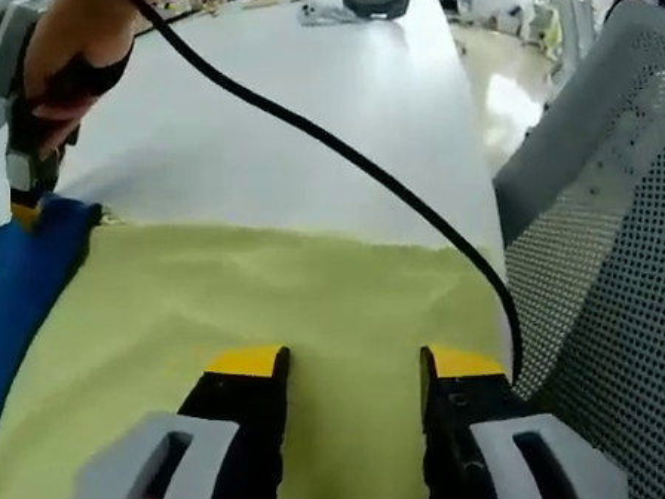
Which is at less depth: pixel x=514, y=186 or pixel x=101, y=278?
Answer: Going with pixel x=101, y=278.
Could you estimate how far pixel x=451, y=88 is from the camera?
Answer: Close to 29.4 cm.
In the actual world, pixel x=101, y=278 is how far from pixel x=256, y=207?
Answer: About 10.7 cm apart.
Find the distance between pixel x=407, y=435 and the camera.
Answer: 10.2 cm or so.
Of pixel x=518, y=173 and pixel x=524, y=11, which one is farther from the camera?
Answer: Pixel x=524, y=11, it's more distant.
Quick check: how far is pixel x=407, y=435 from pixel x=518, y=173?
Answer: Roughly 17.8 cm in a straight line.
